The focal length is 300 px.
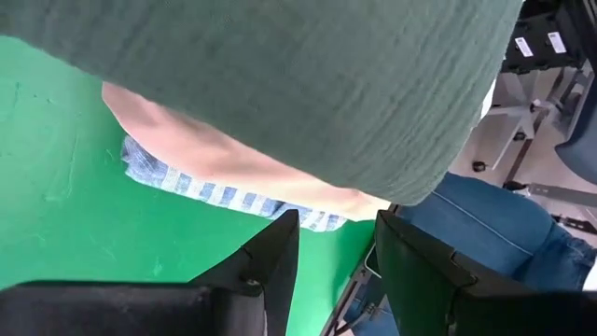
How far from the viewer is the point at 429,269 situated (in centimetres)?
6.5

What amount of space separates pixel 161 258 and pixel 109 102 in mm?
128

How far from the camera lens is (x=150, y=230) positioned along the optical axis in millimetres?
222

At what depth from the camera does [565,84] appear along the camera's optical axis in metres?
1.264

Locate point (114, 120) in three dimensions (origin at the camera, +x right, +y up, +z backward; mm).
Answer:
(-125, 33, -200)

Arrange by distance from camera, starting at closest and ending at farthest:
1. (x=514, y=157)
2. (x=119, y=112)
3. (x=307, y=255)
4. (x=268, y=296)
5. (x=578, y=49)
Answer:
(x=268, y=296), (x=119, y=112), (x=307, y=255), (x=578, y=49), (x=514, y=157)

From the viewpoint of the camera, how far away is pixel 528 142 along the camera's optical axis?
1.859 m

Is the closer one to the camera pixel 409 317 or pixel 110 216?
pixel 409 317

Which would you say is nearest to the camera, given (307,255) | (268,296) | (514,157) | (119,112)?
(268,296)

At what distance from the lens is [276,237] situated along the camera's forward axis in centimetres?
8.0

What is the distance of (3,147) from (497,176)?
6.838 feet

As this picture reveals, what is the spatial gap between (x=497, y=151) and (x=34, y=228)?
79.16 inches

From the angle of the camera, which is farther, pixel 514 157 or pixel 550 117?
pixel 514 157

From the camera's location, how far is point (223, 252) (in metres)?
0.252

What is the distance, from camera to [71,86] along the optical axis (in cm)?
18.5

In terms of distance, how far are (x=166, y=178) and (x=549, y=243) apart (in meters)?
0.775

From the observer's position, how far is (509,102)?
1.528 metres

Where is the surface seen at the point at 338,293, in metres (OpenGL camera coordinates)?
(0.039, -0.130, -0.321)

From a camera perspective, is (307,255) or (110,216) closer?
(110,216)

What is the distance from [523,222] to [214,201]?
654 mm

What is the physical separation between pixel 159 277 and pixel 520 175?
2179 millimetres

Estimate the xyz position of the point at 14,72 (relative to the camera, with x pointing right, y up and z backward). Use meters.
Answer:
(-0.165, 0.057, -0.173)

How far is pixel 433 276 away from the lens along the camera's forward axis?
0.210 ft
